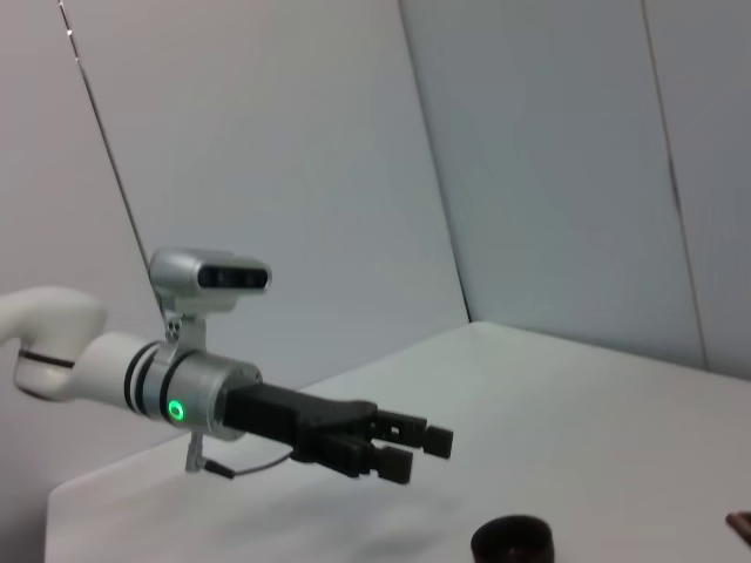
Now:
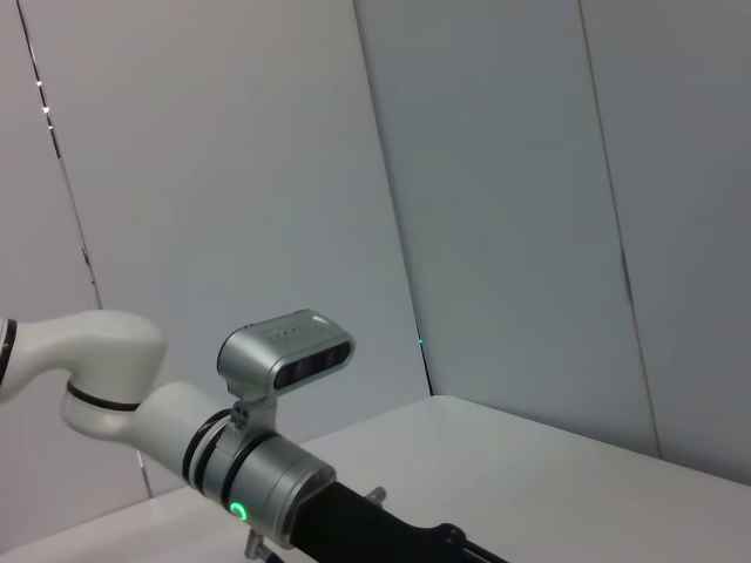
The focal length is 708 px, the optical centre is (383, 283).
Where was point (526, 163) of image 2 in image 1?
[563, 73]
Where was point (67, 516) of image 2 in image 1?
[121, 447]
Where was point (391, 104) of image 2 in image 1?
[418, 23]
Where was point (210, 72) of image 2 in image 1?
out of view
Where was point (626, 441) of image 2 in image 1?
[671, 355]
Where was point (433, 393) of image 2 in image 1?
[471, 320]
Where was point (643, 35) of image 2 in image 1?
out of view
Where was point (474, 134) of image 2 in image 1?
[507, 47]
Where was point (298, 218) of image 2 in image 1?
[328, 147]
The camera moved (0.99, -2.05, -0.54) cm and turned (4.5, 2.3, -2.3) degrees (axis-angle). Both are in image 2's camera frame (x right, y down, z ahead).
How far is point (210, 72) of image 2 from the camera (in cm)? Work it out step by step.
In image 1: out of view, so can't triangulate
Depth by eye ≈ 87.1 cm
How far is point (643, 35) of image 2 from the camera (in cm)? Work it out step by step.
In image 1: out of view, so can't triangulate
Depth by eye ≈ 58.2 cm
